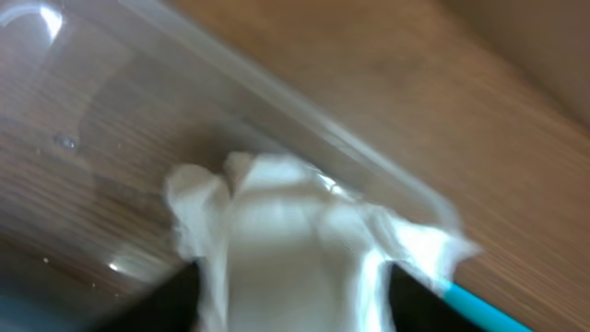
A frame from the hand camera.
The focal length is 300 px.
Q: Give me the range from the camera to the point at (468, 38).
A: 9.9 inches
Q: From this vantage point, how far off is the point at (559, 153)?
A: 10.8 inches
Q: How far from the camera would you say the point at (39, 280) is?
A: 8.0 inches
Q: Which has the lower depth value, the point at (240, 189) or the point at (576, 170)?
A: the point at (240, 189)
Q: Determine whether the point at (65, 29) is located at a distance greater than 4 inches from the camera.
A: yes
